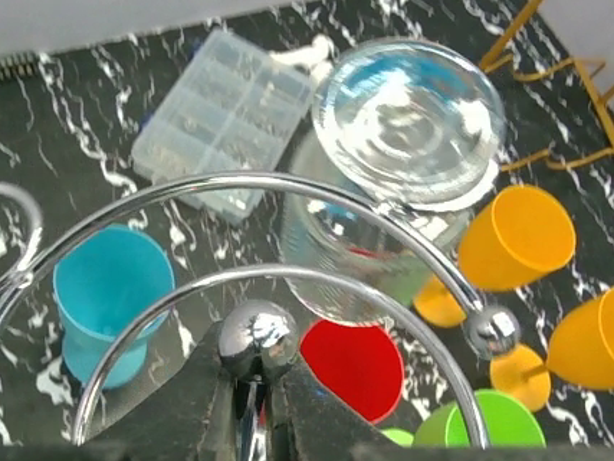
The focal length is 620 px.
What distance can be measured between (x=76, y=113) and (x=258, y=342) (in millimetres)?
607

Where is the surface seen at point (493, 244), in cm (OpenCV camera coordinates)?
(16.1, 1.3, 55.2)

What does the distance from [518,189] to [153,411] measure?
1.766ft

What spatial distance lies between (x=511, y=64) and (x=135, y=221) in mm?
595

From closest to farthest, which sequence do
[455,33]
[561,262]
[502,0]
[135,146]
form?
[561,262]
[135,146]
[455,33]
[502,0]

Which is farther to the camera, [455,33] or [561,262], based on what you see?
[455,33]

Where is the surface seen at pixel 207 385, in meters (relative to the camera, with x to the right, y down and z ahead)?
(-0.016, 0.025, 0.100)

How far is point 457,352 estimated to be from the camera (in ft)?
2.212

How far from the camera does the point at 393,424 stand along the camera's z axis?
2.016ft

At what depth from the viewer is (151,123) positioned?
62.8 centimetres

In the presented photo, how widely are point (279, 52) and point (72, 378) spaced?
1.531 ft

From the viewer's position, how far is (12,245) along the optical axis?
56.8cm

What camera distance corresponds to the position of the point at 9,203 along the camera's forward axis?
58.5 centimetres

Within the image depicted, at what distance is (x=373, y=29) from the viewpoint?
860 millimetres

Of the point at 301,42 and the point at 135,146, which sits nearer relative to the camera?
the point at 135,146

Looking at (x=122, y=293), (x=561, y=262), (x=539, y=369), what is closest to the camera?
(x=122, y=293)

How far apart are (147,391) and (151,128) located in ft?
0.853

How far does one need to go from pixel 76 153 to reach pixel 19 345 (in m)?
0.209

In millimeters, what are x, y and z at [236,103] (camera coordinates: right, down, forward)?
(-78, -138, 683)

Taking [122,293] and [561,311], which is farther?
[561,311]

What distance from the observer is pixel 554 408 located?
0.685 meters

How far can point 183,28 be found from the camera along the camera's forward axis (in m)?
0.754

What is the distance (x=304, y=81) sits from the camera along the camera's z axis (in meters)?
0.733
